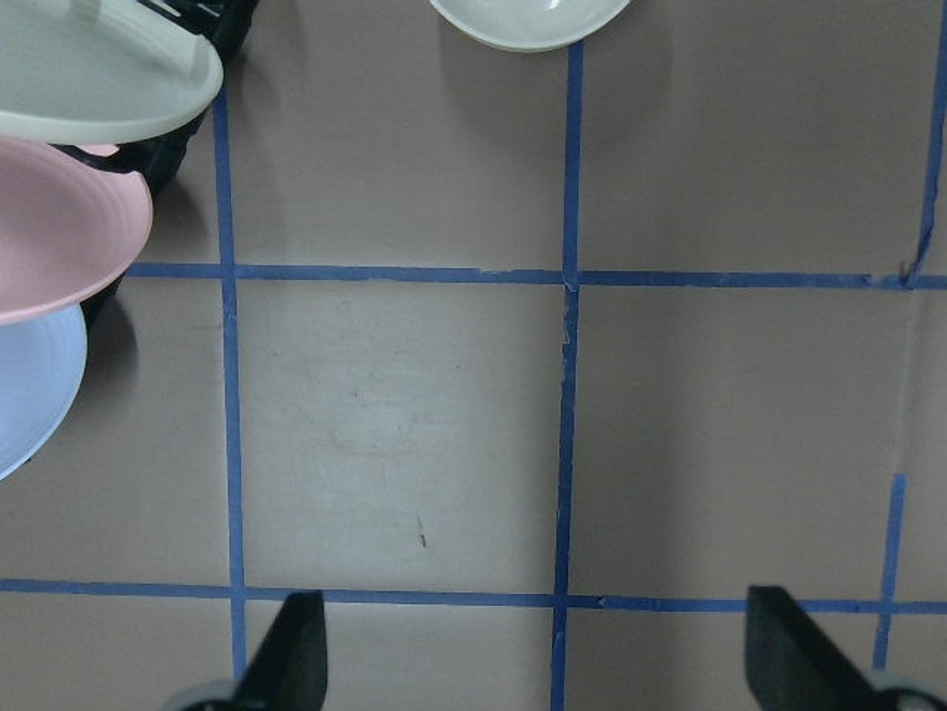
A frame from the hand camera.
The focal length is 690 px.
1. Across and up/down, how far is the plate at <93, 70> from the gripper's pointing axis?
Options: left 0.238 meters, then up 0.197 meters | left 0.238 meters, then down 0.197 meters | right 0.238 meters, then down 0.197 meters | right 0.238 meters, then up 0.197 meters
left 0.238 meters, then up 0.197 meters
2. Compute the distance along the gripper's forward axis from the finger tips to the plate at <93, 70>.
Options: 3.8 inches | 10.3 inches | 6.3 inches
10.3 inches
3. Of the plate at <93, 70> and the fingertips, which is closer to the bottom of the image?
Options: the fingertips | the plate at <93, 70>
the fingertips
